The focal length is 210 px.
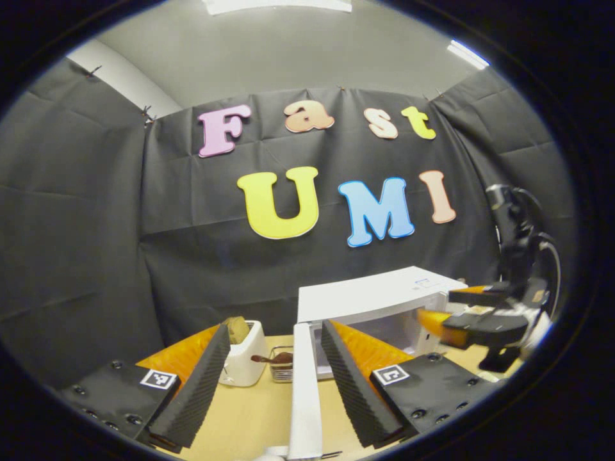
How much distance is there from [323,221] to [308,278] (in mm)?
273

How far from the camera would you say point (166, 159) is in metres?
0.790

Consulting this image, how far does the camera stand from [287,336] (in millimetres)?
743

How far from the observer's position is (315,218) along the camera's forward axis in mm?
855

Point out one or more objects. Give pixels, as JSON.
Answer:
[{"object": "small wire basket", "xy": [282, 371]}, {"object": "open microwave door", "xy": [302, 390]}]

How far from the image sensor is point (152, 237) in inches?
27.03

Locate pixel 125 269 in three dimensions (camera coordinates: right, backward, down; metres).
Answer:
(-0.695, -0.545, 0.174)

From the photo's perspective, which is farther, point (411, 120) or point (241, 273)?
point (411, 120)

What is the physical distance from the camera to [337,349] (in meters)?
0.103

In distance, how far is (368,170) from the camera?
934mm

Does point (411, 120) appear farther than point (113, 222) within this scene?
Yes

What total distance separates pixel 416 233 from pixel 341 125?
729 millimetres

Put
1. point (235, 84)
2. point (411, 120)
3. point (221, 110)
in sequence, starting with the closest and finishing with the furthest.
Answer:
point (221, 110) < point (411, 120) < point (235, 84)

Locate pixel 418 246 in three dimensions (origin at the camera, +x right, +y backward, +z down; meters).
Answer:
(0.545, -0.896, 0.082)

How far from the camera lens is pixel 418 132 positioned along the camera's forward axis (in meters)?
1.020

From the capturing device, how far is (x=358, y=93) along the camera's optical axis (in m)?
1.018

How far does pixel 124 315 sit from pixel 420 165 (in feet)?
5.308

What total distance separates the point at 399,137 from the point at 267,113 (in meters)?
0.761
